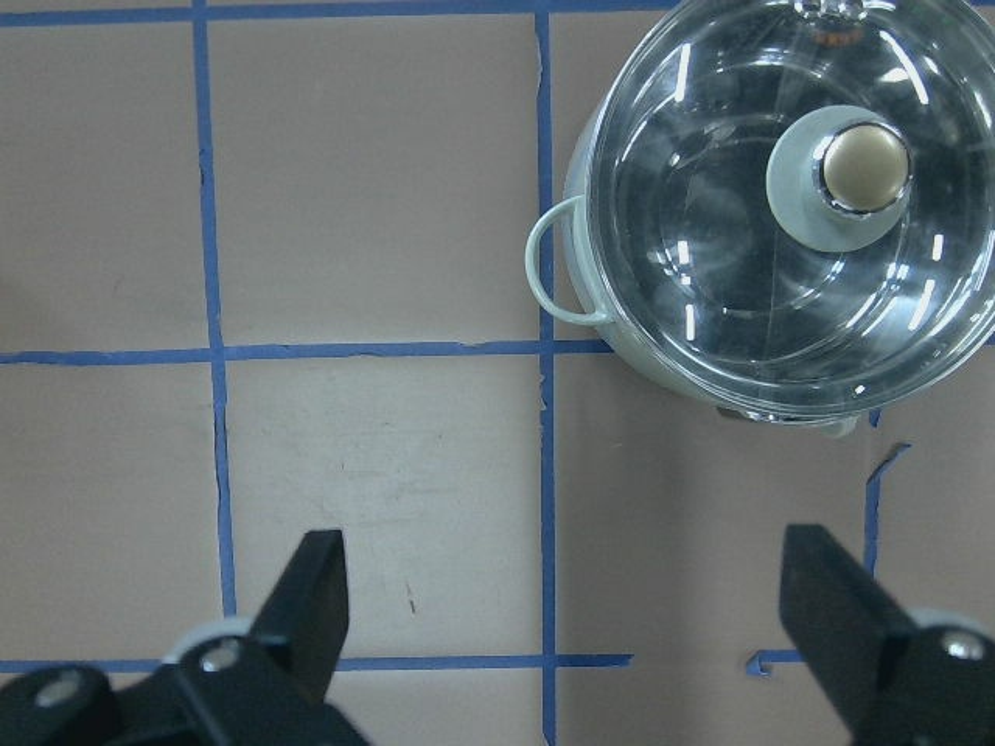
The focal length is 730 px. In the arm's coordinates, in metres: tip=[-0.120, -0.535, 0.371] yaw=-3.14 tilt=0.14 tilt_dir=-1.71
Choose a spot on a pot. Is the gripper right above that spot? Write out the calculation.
Pot: at (743, 213)
Where the gripper would land: (528, 389)
Offset right in the image ~ 0.140 m
Offset up in the image ~ 0.118 m
Image right, in the arm's axes = (cos(yaw), sin(yaw)) = (cos(-3.14), sin(-3.14)) = (-1.000, -0.002)
Image up, in the arm's axes = (-sin(yaw), cos(yaw)) = (0.002, -1.000)
Move = offset right * image right + offset up * image up = 0.140 * (-1.000, -0.002) + 0.118 * (0.002, -1.000) = (-0.140, -0.118) m
Target = tip + move = (-0.120, -0.535) + (-0.140, -0.118) = (-0.260, -0.653) m
Length of the move = sqrt((-0.140)**2 + (-0.118)**2) = 0.183 m
Lined up (within 0.02 m)? 0.183 >= 0.02, so no
